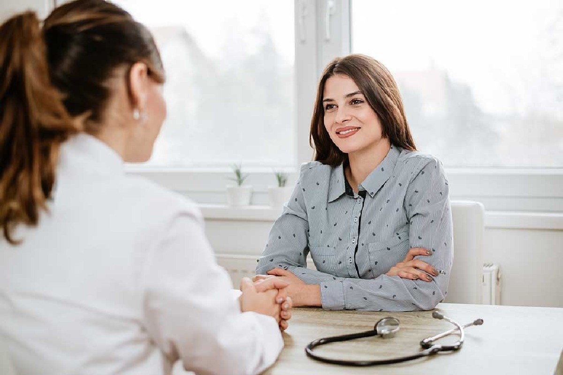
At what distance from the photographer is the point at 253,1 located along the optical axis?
2.85m

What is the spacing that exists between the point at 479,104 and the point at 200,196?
1.33 m

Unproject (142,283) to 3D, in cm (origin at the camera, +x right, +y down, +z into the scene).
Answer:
(-17, 12, 77)

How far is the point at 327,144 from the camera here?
2.03 meters

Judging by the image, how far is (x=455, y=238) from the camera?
70.7 inches

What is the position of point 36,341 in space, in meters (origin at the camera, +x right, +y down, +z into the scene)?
(-0.30, 0.19, 0.77)

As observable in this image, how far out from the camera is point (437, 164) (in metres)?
1.76

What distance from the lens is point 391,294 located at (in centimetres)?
153

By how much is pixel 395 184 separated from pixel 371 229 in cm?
14

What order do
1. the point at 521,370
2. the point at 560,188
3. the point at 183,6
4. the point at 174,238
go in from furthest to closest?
the point at 183,6 → the point at 560,188 → the point at 521,370 → the point at 174,238

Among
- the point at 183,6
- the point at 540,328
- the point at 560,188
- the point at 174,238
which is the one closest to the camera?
the point at 174,238

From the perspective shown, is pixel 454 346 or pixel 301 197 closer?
pixel 454 346

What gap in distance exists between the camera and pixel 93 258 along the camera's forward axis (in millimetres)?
769

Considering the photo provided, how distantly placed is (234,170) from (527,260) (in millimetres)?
1284

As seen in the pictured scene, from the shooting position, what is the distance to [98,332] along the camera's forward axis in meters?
0.77

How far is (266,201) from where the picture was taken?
9.39 ft

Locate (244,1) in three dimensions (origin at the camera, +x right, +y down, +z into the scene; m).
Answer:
(-0.17, -0.85, 2.86)

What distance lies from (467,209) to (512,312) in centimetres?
45

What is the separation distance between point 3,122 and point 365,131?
1.21 meters

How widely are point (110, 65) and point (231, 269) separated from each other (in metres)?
1.92

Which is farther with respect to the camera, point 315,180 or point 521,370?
point 315,180

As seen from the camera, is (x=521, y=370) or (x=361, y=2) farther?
(x=361, y=2)

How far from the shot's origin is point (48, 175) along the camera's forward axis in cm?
81
